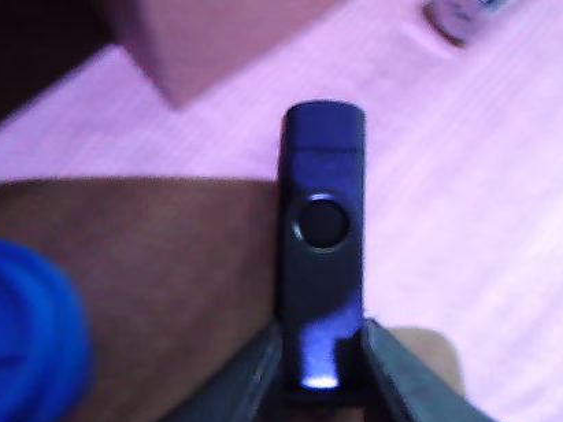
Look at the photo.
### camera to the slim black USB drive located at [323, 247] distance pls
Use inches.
5.3

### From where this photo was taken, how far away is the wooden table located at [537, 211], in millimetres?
152

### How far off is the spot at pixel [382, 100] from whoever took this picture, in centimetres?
16.1

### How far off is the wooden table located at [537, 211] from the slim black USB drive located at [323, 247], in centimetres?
5.8

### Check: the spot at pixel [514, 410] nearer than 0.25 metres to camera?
yes

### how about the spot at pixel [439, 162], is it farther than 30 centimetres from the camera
no

